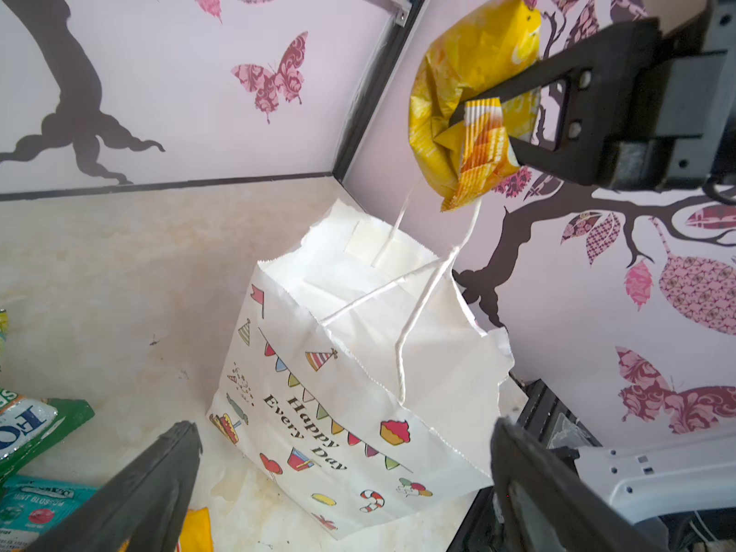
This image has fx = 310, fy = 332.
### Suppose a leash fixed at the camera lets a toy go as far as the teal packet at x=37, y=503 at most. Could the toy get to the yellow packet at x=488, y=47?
Yes

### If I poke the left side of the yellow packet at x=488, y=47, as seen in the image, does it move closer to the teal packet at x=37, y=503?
No

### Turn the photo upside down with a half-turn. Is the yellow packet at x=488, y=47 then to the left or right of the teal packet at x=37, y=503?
Left

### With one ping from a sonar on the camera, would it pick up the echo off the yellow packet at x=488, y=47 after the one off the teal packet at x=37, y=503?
No

